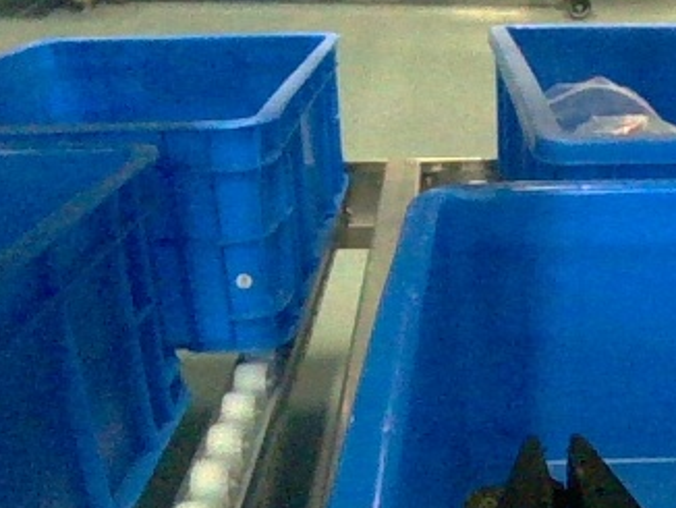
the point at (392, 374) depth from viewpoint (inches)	9.6
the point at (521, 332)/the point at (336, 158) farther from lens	point at (336, 158)
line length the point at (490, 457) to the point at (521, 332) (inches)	3.0
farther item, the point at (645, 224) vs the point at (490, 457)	point at (490, 457)
